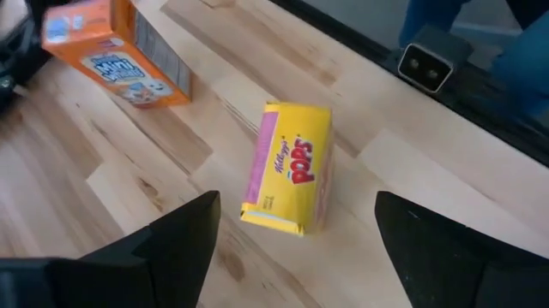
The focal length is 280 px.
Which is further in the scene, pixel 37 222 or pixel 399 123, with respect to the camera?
pixel 37 222

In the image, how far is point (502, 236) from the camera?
229 mm

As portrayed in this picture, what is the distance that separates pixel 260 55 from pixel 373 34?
5.06 inches

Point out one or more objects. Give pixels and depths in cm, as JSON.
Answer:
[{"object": "yellow cereal box", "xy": [288, 166], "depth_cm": 15.2}]

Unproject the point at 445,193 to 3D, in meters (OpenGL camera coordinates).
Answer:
(0.152, -0.033, -0.247)

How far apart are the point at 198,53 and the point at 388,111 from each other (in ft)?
0.782

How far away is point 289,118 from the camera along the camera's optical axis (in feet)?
0.530

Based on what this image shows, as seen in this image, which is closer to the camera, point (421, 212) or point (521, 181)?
point (421, 212)

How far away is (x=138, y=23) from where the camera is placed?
0.798ft

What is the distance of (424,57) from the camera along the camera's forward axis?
0.778 feet

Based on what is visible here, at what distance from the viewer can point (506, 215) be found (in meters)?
0.233

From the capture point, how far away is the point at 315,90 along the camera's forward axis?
30.2cm

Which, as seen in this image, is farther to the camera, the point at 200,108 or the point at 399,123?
the point at 200,108

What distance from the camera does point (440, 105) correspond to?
0.884ft

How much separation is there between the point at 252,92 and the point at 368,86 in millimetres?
126

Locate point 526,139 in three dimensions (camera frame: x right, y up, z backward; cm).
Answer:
(22.3, 1.6, -24.4)

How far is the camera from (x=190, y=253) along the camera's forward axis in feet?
0.255

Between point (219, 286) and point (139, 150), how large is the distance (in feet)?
0.601
